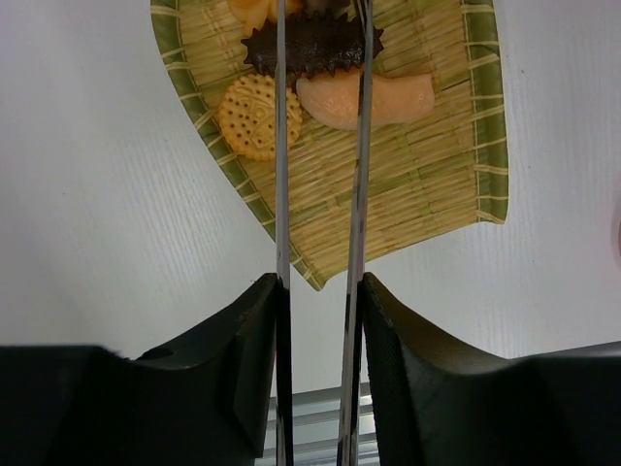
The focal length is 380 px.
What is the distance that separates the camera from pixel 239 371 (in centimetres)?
7.8

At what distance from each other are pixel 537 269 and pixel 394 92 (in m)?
0.163

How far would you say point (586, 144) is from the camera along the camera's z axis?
23.8cm

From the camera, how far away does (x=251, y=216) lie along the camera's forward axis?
264mm

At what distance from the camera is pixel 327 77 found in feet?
0.703

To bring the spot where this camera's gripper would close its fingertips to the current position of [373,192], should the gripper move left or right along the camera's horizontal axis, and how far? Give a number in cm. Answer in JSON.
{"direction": "right", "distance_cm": 3.5}

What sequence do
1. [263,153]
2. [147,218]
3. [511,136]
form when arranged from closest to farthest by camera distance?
[263,153]
[511,136]
[147,218]

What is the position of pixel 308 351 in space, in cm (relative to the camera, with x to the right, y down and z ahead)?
(-0.6, 9.3, 29.8)

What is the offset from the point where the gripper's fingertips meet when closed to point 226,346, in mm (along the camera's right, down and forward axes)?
(-20, 4, -70)

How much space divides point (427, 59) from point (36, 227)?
29.1 cm

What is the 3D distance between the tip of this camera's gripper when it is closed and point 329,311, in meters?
0.142

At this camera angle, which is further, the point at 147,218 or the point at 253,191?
the point at 147,218

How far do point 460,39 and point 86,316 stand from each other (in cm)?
32.4

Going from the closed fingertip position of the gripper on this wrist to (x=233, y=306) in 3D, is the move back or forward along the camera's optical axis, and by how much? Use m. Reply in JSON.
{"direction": "back", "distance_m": 0.040}

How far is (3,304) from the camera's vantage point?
299 millimetres

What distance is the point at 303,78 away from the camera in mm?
217

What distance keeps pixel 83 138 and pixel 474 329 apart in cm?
31.0

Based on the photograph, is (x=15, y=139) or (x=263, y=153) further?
(x=15, y=139)

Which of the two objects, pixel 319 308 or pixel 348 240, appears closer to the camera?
pixel 348 240

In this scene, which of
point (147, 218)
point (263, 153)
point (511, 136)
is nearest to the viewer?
point (263, 153)

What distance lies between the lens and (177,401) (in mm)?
50

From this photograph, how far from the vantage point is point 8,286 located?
0.293 m

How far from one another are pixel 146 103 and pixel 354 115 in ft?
0.443

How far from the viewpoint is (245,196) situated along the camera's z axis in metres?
0.226

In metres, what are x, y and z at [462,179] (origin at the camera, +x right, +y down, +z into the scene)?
(0.087, -0.032, 0.223)

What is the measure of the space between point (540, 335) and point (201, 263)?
26.0cm

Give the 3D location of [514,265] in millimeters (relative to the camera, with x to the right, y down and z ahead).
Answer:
(141, 23, 267)
